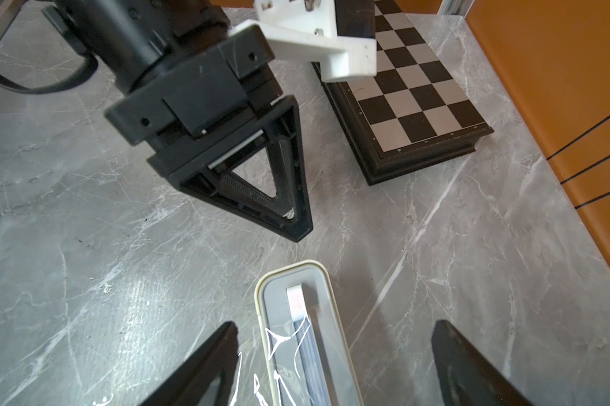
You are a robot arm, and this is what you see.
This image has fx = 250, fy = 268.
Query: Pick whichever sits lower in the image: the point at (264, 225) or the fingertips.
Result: The fingertips.
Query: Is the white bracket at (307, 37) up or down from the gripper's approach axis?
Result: Up.
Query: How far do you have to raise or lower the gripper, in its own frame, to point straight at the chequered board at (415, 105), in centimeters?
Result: 4 cm up.
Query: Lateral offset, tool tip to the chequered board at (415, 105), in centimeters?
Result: 10 cm to the right.
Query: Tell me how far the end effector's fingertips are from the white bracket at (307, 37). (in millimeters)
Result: 139 mm.
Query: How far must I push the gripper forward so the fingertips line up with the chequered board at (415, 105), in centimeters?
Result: 26 cm.
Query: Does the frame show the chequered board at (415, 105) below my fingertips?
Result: No.
